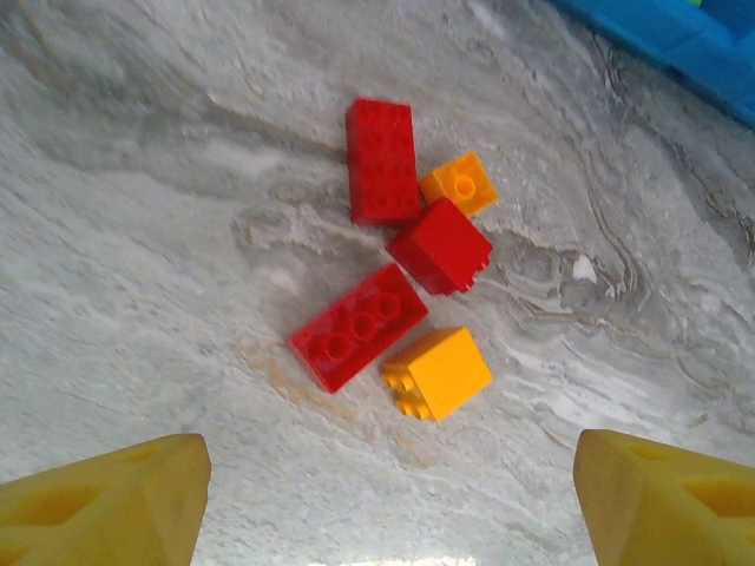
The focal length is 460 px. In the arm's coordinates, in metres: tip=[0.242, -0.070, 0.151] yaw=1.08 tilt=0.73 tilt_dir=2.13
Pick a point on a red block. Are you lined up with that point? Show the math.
Red block: pixel (366, 323)
Where the gripper would land if lowered vertically: (270, 405)
Offset right in the picture: about 0.041 m
Offset up in the picture: about 0.038 m
Picture right, in the arm's axes = (cos(yaw), sin(yaw)) = (cos(1.08), sin(1.08)) = (0.471, 0.882)
Picture up, in the arm's axes = (-sin(yaw), cos(yaw)) = (-0.882, 0.471)
Move = offset right * picture right + offset up * picture up = 0.041 * (0.471, 0.882) + 0.038 * (-0.882, 0.471) = (-0.014, 0.054) m
New position = tip + move = (0.242, -0.070) + (-0.014, 0.054) = (0.228, -0.016) m
Distance to move = sqrt((-0.014)^2 + 0.054^2) = 0.056 m
Lined up (within 0.02 m)? 0.056 >= 0.02, so no
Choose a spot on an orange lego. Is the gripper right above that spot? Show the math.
Orange lego: pixel (441, 370)
Where the gripper would land if lowered vertically: (270, 405)
Offset right in the picture: about 0.076 m
Offset up in the picture: about 0.015 m
Picture right, in the arm's axes = (cos(yaw), sin(yaw)) = (cos(1.08), sin(1.08)) = (0.471, 0.882)
Picture up, in the arm's axes = (-sin(yaw), cos(yaw)) = (-0.882, 0.471)
Move = offset right * picture right + offset up * picture up = 0.076 * (0.471, 0.882) + 0.015 * (-0.882, 0.471) = (0.023, 0.074) m
New position = tip + move = (0.242, -0.070) + (0.023, 0.074) = (0.265, 0.004) m
Distance to move = sqrt(0.023^2 + 0.074^2) = 0.077 m
Lined up (within 0.02 m)? 0.077 >= 0.02, so no
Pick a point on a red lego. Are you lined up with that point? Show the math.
Red lego: pixel (383, 188)
Where the gripper would land if lowered vertically: (270, 405)
Offset right in the picture: about 0.049 m
Offset up in the picture: about 0.107 m
Picture right, in the arm's axes = (cos(yaw), sin(yaw)) = (cos(1.08), sin(1.08)) = (0.471, 0.882)
Picture up, in the arm's axes = (-sin(yaw), cos(yaw)) = (-0.882, 0.471)
Move = offset right * picture right + offset up * picture up = 0.049 * (0.471, 0.882) + 0.107 * (-0.882, 0.471) = (-0.071, 0.094) m
New position = tip + move = (0.242, -0.070) + (-0.071, 0.094) = (0.171, 0.024) m
Distance to move = sqrt((-0.071)^2 + 0.094^2) = 0.118 m
Lined up (within 0.02 m)? 0.118 >= 0.02, so no
